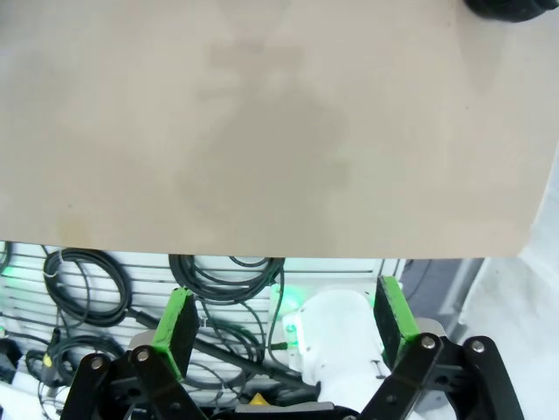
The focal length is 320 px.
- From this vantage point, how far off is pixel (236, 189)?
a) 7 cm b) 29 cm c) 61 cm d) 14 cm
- b
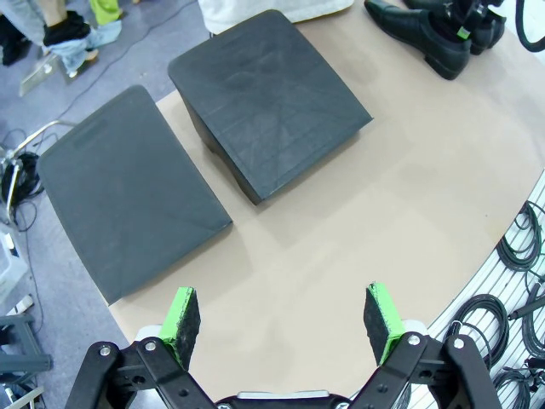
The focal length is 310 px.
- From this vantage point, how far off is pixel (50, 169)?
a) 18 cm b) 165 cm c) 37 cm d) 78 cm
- c
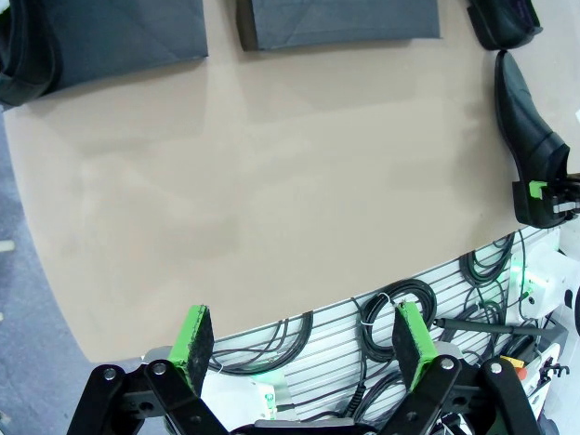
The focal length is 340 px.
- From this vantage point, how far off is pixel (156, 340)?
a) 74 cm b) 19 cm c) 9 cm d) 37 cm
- d
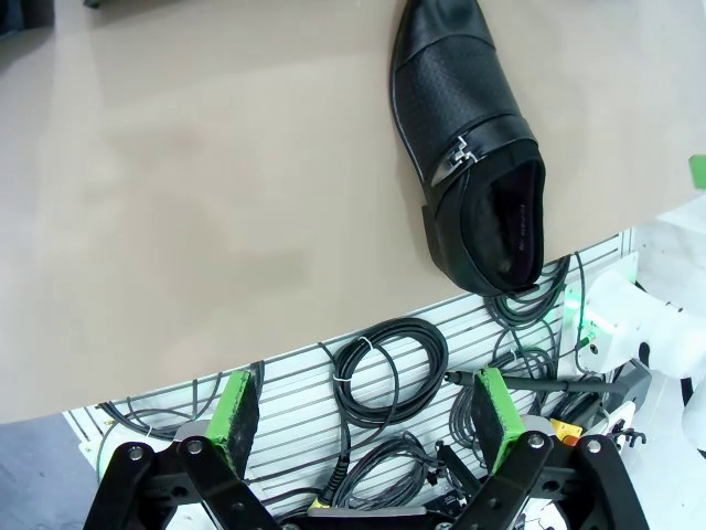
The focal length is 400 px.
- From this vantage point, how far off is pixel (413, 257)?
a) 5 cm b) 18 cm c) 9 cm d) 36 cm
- d
